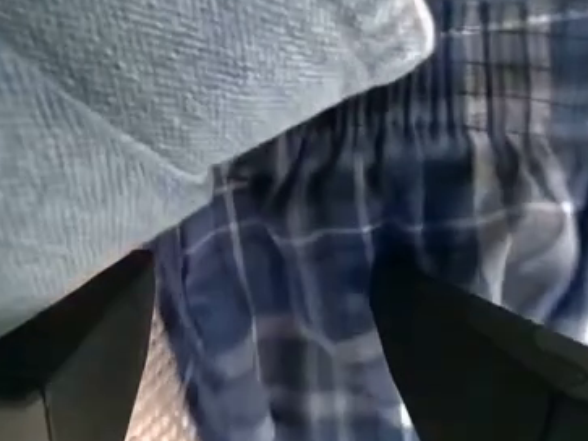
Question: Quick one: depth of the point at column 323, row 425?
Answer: ~11.9 cm

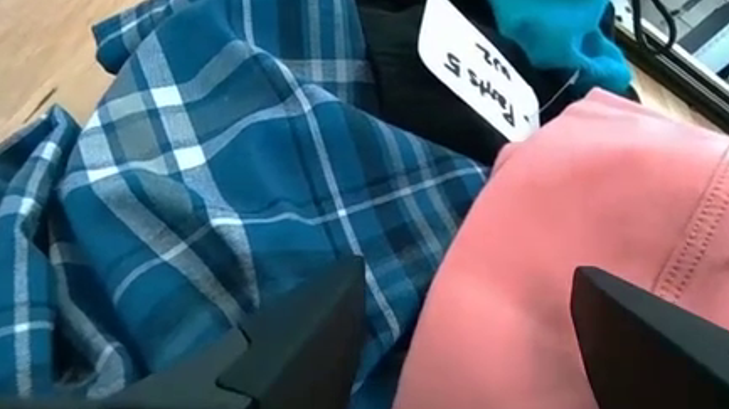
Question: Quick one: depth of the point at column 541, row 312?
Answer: ~10.4 cm

